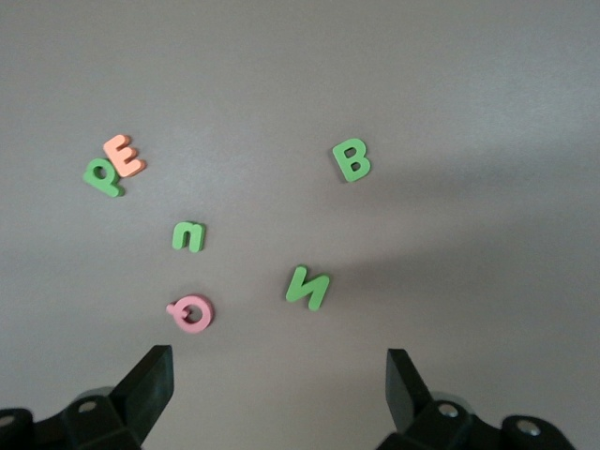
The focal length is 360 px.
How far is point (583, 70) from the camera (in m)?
0.28
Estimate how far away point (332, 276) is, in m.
0.31
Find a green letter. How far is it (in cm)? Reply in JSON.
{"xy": [354, 166], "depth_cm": 29.5}
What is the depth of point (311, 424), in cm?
32.8
